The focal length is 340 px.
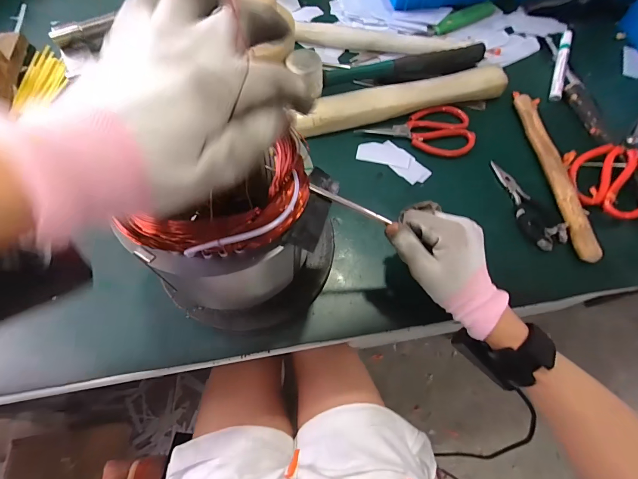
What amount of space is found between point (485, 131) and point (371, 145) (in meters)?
0.16

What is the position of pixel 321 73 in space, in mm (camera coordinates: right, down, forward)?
(4, -217, 440)

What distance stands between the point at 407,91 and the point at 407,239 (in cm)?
25.5

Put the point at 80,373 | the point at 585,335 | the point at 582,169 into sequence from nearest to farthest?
1. the point at 80,373
2. the point at 582,169
3. the point at 585,335

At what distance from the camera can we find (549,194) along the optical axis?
0.42m

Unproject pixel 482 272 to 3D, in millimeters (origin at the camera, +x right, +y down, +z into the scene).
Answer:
(154, 31, 316)

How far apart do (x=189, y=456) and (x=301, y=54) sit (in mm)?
554

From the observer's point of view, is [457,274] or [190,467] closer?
[457,274]

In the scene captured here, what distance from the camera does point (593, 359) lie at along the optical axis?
1152 millimetres

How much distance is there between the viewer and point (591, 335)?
1132mm

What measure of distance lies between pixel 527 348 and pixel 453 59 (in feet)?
1.26

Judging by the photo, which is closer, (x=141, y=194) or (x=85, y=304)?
(x=141, y=194)

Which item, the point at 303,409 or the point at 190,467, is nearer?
the point at 190,467

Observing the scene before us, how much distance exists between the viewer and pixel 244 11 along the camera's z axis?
16.9cm

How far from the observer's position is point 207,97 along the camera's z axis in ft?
0.49

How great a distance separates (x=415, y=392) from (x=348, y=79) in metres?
0.88

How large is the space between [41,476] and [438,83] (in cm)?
89.9

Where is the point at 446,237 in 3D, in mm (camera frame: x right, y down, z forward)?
(113, -2, 297)

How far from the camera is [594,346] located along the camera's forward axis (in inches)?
44.99

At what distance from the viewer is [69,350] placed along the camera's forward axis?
1.165ft

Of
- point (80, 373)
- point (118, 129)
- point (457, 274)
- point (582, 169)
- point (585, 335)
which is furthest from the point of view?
point (585, 335)

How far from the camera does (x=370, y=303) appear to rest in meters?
0.38

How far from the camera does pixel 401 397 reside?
0.98m
